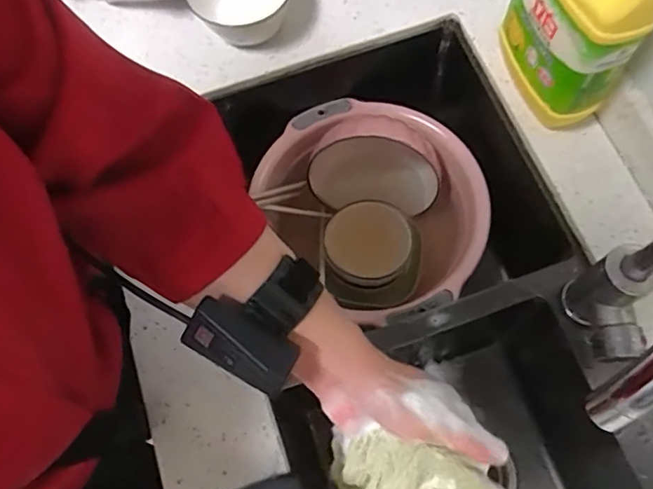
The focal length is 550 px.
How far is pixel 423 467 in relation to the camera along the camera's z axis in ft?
1.199

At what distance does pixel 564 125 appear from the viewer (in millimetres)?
608

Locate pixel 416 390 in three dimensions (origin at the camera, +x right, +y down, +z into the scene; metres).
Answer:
(0.059, 0.096, 0.357)

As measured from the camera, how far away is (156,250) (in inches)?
12.91

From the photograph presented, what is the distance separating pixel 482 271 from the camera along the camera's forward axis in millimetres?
797

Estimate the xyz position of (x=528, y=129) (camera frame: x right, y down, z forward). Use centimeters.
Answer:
(24.0, -13.6, 64.3)

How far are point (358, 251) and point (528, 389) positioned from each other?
330 millimetres

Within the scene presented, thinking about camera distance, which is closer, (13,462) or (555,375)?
(13,462)

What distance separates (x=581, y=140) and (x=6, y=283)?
59.1 centimetres

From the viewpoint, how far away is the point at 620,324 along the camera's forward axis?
492 mm

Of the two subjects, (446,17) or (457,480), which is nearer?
(457,480)

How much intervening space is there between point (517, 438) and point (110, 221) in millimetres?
636

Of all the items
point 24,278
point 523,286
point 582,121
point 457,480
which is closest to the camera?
point 24,278

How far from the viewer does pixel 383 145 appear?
0.758 m

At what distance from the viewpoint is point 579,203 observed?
592 mm

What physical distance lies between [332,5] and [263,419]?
0.513 metres

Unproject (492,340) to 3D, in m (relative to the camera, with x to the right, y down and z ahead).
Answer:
(0.226, 0.132, 0.739)

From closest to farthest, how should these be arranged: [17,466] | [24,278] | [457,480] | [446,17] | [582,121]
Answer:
[24,278] < [17,466] < [457,480] < [582,121] < [446,17]

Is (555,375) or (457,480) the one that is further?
(555,375)

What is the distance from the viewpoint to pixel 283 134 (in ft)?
2.497

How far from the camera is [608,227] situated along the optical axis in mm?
575

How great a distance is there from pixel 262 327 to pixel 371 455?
0.395 feet

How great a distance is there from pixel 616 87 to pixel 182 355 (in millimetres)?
536
